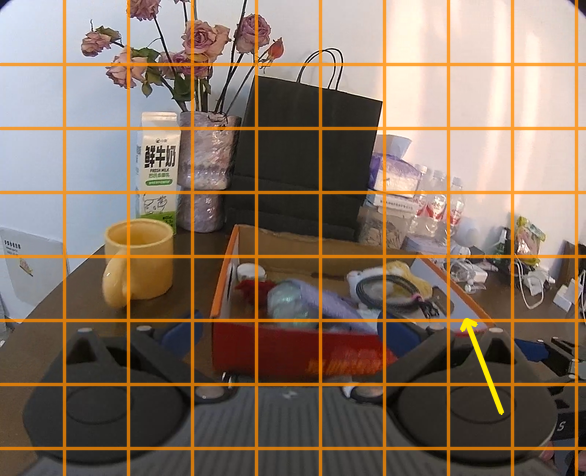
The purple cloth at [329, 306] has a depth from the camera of 10.8 inches.
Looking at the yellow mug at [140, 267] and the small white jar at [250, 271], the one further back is the small white jar.
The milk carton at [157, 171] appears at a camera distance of 17.2 inches.
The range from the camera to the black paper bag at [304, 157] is 19.6 inches.
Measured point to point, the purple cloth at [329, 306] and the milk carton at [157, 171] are 14.8 inches apart.
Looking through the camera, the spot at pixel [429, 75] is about 20.9 inches away.
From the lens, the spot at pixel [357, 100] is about 17.9 inches away.
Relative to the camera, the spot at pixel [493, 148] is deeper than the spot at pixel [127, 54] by 12.0 inches.
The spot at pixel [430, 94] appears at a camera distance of 21.7 inches.
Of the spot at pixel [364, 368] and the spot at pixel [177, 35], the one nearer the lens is the spot at pixel [364, 368].
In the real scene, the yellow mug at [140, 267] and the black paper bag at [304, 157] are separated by 13.7 inches, point to point.
